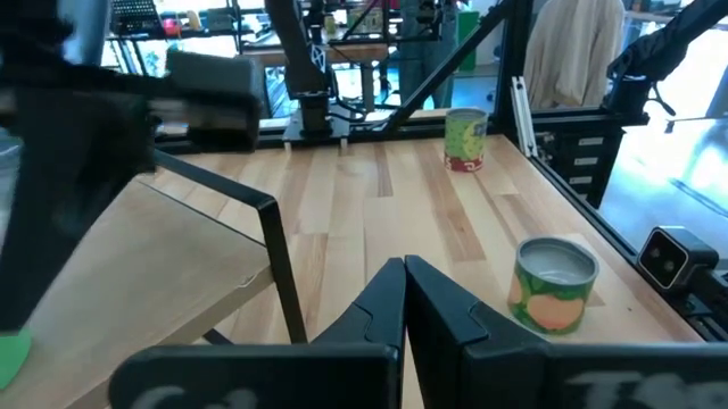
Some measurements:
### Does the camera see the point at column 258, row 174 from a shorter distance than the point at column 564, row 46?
Yes.

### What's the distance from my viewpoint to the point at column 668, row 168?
About 2.36 m.

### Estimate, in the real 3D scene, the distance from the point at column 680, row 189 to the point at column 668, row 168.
About 0.30 m.

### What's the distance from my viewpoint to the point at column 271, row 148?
About 0.70 m.

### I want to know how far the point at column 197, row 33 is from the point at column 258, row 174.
About 3.52 m.

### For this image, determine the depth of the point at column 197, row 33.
About 3.42 m.

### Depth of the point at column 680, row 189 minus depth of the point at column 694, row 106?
About -0.87 m.

